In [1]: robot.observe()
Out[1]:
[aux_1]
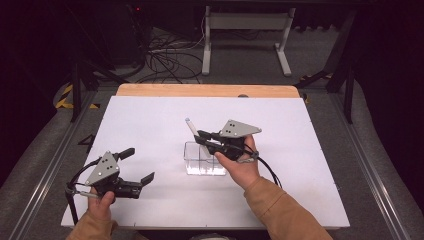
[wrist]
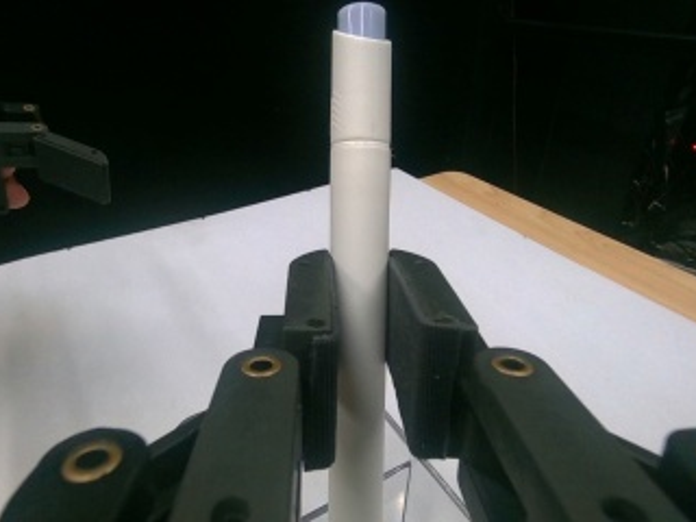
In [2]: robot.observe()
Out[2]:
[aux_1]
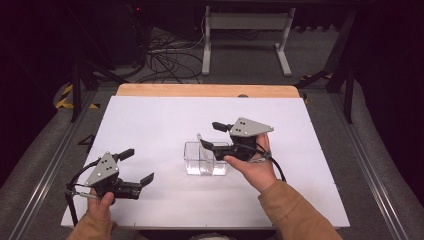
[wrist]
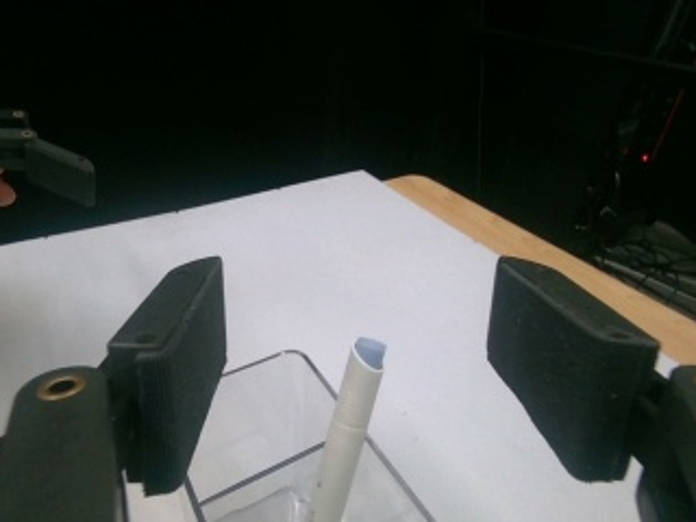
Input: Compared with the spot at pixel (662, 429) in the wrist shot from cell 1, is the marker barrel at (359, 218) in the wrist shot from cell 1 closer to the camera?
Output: yes
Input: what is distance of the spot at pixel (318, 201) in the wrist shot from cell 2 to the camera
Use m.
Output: Roughly 0.550 m from the viewpoint.
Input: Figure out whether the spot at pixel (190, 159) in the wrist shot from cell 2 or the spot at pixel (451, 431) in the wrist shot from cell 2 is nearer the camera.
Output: The closer one is the spot at pixel (451, 431) in the wrist shot from cell 2.
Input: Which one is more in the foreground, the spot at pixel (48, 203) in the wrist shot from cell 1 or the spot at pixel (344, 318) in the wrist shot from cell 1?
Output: The spot at pixel (344, 318) in the wrist shot from cell 1, it seems.
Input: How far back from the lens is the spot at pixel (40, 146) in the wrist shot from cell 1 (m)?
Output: Maybe 0.217 m.
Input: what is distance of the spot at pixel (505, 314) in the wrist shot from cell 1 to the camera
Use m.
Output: The depth is 0.362 m.
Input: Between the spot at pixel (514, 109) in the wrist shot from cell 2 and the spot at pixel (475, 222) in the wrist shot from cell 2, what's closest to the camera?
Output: Going with the spot at pixel (475, 222) in the wrist shot from cell 2.
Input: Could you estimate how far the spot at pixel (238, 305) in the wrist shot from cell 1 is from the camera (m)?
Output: 0.357 m from the camera.
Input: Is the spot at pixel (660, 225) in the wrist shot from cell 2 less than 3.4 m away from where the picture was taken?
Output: yes
